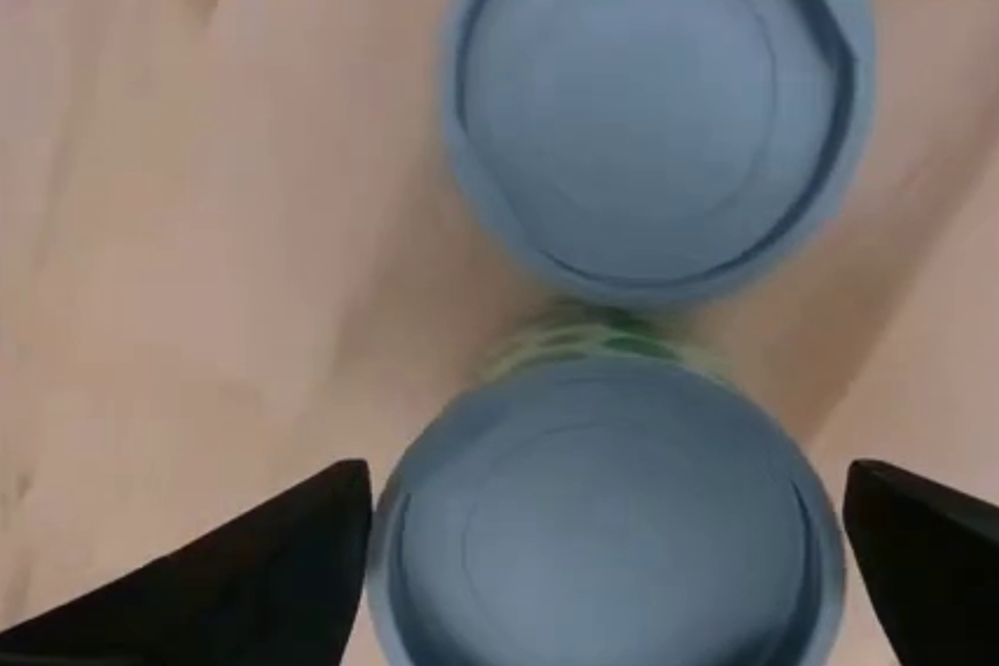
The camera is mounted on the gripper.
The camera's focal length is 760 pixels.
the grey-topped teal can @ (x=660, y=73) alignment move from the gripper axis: right by 1 cm, up by 6 cm
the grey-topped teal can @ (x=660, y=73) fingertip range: 6 cm
